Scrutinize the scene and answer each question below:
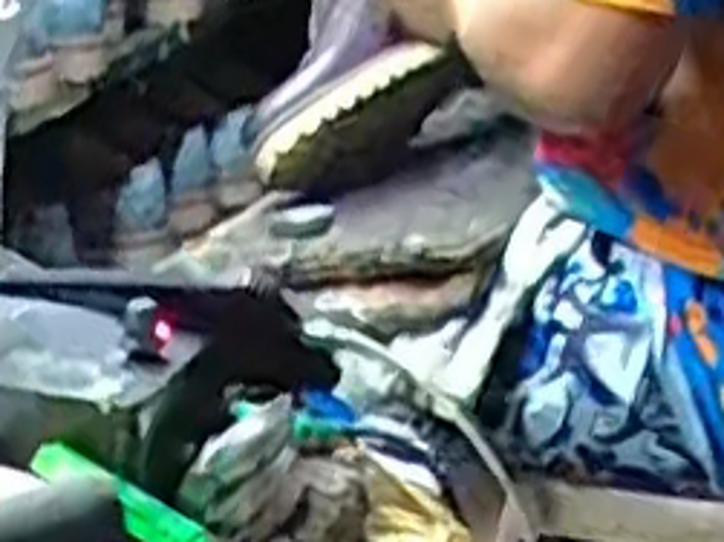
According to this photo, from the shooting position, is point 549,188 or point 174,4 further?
point 174,4

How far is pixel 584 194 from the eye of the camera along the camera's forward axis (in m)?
1.07

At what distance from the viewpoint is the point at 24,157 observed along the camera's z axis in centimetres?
137.5

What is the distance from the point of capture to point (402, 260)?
1.01 m

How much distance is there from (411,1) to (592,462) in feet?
1.22

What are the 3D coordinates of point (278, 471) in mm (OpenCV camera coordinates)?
(-31, 75, 616)

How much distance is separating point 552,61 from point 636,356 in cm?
17.7

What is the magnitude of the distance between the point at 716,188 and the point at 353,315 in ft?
0.75

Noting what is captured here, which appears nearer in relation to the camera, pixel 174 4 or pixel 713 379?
pixel 713 379

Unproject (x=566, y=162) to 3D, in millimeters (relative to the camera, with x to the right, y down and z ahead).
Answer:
(128, -68, 1061)

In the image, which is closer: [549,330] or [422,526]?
[422,526]

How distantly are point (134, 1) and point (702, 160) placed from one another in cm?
70.1

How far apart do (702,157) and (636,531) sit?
9.23 inches

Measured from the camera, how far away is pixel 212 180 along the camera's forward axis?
1713mm

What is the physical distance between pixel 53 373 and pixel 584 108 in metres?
0.46

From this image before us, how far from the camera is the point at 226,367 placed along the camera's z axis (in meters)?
0.69

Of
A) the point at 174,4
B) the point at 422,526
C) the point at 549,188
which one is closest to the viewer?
the point at 422,526

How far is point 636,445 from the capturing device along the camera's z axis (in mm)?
1001

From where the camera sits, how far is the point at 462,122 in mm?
1305

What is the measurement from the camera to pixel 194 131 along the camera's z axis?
1.68m

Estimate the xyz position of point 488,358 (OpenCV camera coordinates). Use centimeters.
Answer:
(7.5, 5.3, 100.5)

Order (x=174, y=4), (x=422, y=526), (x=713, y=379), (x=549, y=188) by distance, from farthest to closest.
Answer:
1. (x=174, y=4)
2. (x=549, y=188)
3. (x=713, y=379)
4. (x=422, y=526)

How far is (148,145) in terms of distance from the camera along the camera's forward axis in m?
1.58
